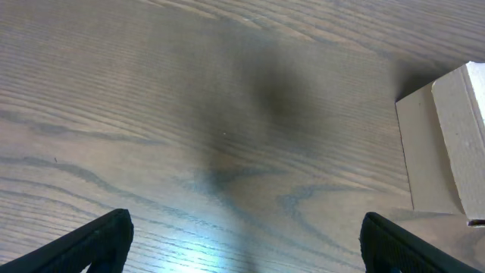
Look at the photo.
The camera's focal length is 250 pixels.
Operator: What's the forward offset of the cardboard at (442, 111) from the fingertips along the tool axis? Tell me briefly.
Robot: Around 15.5 centimetres forward.
Operator: is the cardboard at (442, 111) left of the jaws
Robot: no
